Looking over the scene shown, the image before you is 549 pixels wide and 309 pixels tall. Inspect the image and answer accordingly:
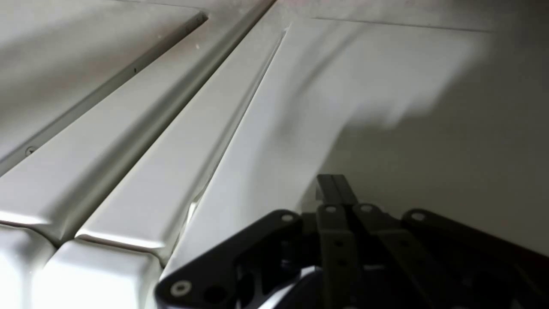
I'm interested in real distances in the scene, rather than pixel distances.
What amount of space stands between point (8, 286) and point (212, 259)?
0.428 ft

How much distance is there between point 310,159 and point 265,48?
8.61 inches

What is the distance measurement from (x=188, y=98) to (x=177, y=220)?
0.482 feet

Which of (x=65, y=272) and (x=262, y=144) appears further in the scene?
(x=262, y=144)

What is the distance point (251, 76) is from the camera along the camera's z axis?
32.5 cm

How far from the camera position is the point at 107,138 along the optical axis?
0.733 ft

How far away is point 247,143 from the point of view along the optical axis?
239 mm

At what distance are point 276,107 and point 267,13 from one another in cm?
32.7

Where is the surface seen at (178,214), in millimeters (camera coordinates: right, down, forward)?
(-56, 34, 180)

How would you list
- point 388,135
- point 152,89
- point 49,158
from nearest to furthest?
point 49,158 → point 388,135 → point 152,89

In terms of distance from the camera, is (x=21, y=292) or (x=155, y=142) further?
(x=155, y=142)

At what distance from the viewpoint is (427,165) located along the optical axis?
222 mm

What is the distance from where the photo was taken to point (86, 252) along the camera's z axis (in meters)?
0.16

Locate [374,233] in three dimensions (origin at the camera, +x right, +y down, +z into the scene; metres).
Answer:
(0.034, 0.027, 0.108)

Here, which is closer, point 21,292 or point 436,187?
point 21,292

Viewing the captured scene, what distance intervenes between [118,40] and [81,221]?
27.1 centimetres

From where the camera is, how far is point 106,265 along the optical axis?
0.15 metres

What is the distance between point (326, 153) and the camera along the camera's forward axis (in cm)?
23.1

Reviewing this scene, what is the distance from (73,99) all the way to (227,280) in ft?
0.81

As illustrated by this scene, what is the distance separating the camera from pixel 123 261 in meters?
0.16

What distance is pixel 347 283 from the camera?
7.8cm

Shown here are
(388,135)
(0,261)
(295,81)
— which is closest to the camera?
(0,261)

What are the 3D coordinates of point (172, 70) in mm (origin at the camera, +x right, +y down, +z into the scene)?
(-105, -87, 317)
